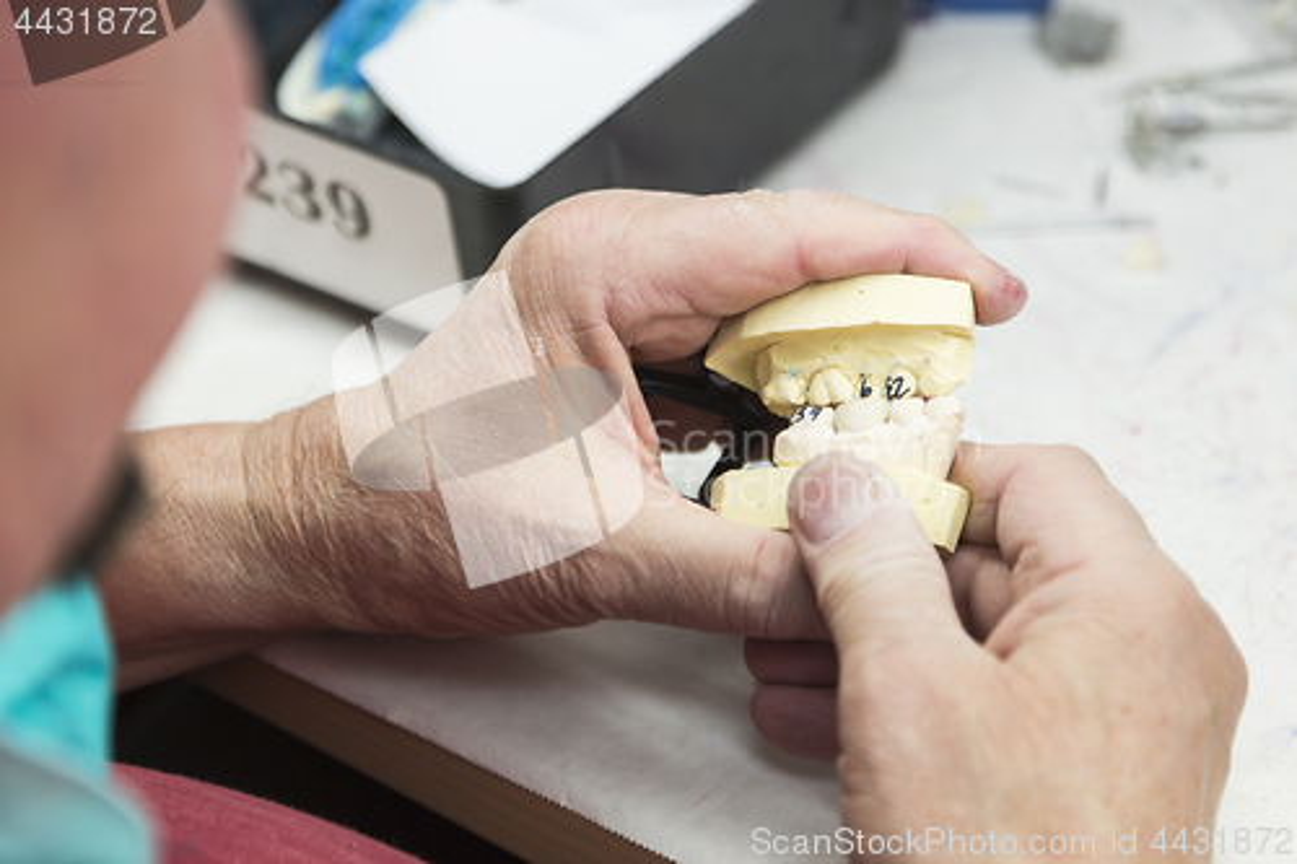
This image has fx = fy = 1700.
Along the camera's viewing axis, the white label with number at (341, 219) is fifty-three centimetres out.
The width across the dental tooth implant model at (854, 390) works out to seven centimetres.
